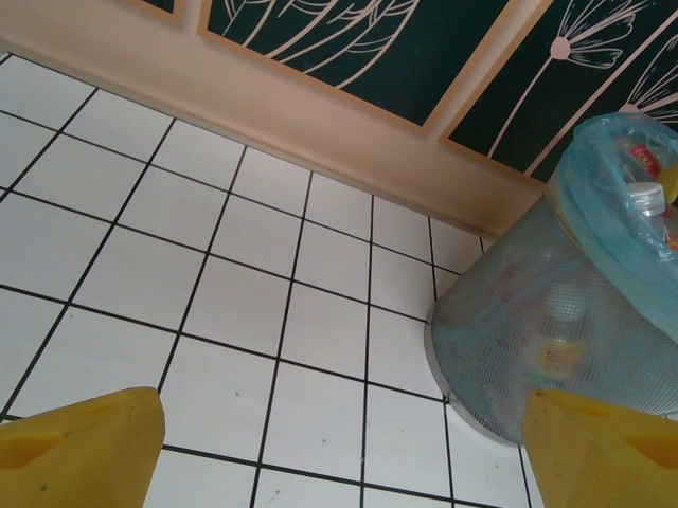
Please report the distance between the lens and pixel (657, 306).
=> Pixel (657, 306) sits about 26.9 cm away.
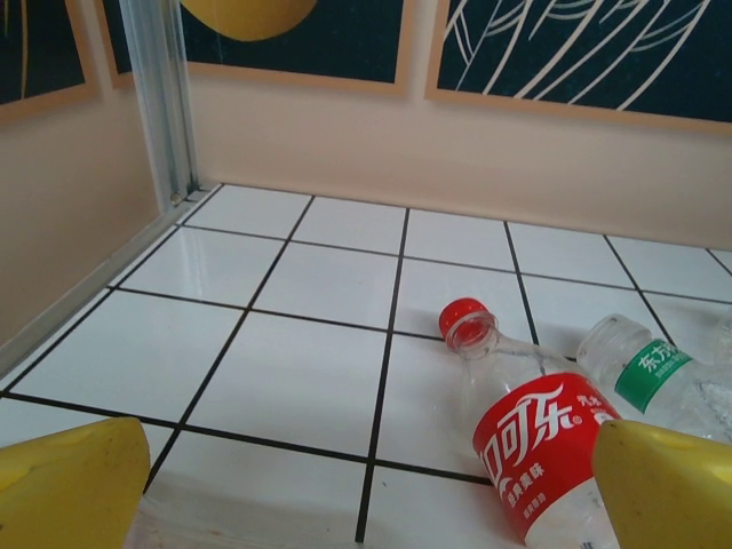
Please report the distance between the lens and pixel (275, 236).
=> Pixel (275, 236) sits about 40.2 cm away.
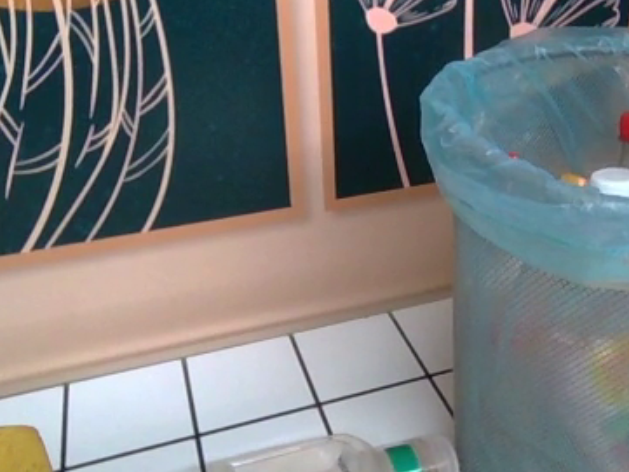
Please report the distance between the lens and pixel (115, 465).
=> Pixel (115, 465) sits about 54.2 cm away.
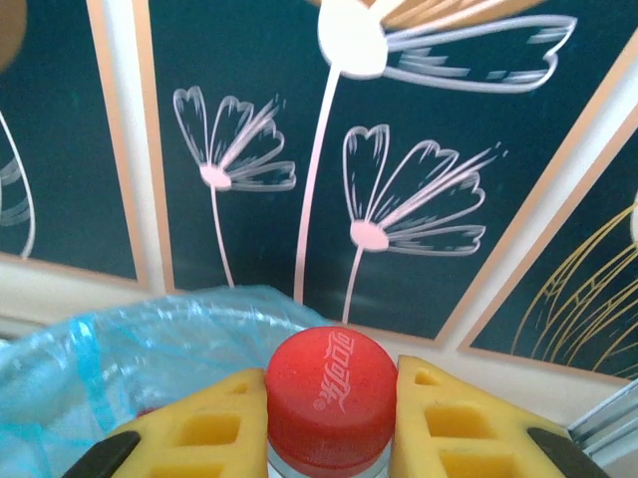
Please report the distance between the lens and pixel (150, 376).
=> Pixel (150, 376) sits about 24.2 cm away.
